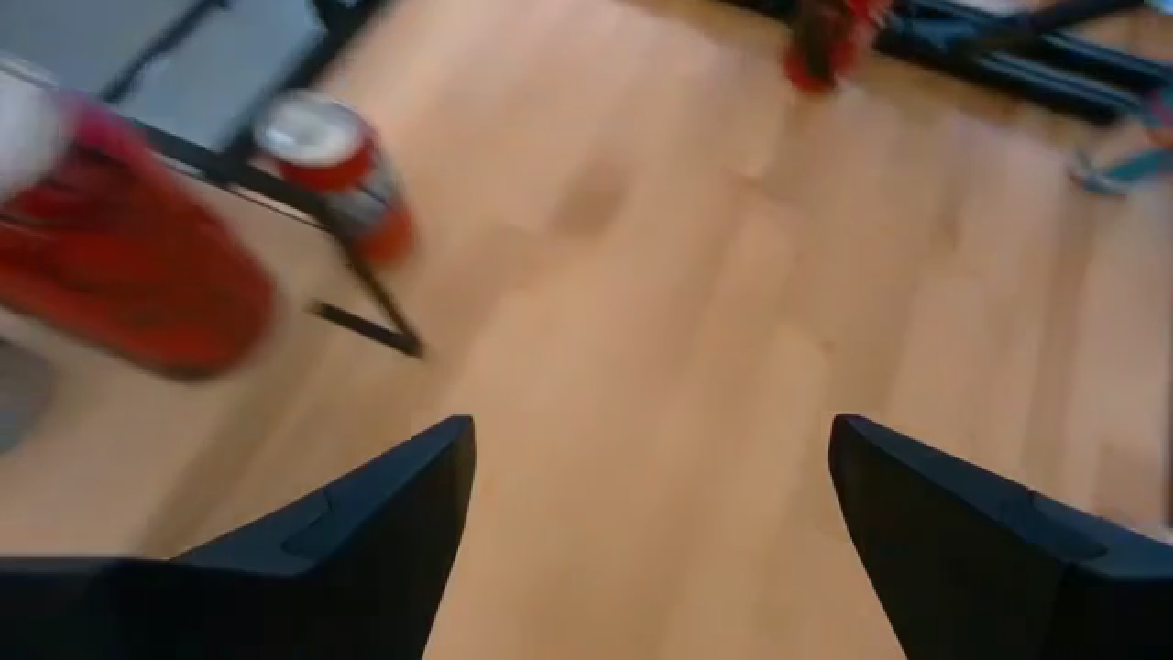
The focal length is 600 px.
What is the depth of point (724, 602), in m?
0.360
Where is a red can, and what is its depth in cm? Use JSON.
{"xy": [79, 158], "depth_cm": 16.4}
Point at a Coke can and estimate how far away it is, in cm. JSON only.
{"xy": [319, 140], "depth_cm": 34.0}
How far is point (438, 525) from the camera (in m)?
0.088
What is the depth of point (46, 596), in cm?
3.6
